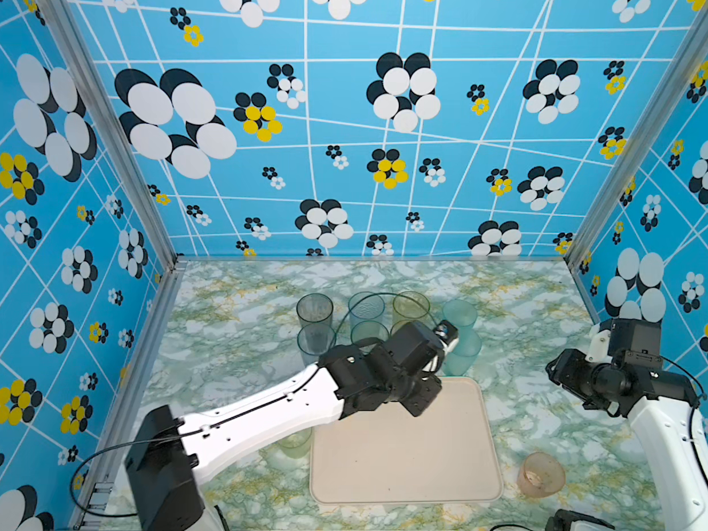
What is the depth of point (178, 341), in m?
1.053
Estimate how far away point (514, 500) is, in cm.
81.6
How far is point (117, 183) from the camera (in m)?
1.014
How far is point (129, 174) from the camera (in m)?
1.015
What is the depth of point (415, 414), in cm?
65.8
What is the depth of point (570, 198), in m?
1.108
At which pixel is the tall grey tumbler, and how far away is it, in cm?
(322, 308), 96.8 cm
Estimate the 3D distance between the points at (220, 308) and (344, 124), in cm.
56.2
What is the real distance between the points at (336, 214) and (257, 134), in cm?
29.2
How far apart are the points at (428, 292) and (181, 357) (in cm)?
65.7
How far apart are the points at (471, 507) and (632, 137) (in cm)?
88.7
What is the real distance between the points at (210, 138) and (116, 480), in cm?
76.6
